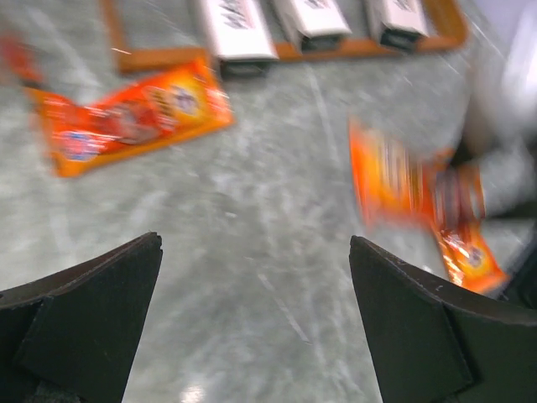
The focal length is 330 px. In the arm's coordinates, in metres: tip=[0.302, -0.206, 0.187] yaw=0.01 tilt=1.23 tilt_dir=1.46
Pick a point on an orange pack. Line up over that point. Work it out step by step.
Orange pack: pixel (392, 180)
Where the gripper would land: (203, 279)
Offset right in the image ≈ 0.128 m
Offset up in the image ≈ 0.072 m
Image right, in the arm's axes = (cos(yaw), sin(yaw)) = (cos(0.01), sin(0.01)) = (1.000, 0.010)
Image up, in the arm's axes = (-sin(yaw), cos(yaw)) = (-0.010, 1.000)
Move = offset right × image right + offset up × image up = 0.128 × (1.000, 0.010) + 0.072 × (-0.010, 1.000) = (0.127, 0.073) m
Target = tip + move = (0.302, -0.206) + (0.127, 0.073) = (0.429, -0.133) m
Distance to move = √(0.127² + 0.073²) = 0.146 m
Already lined up (within 0.02 m)? 0.146 ≥ 0.02, so no
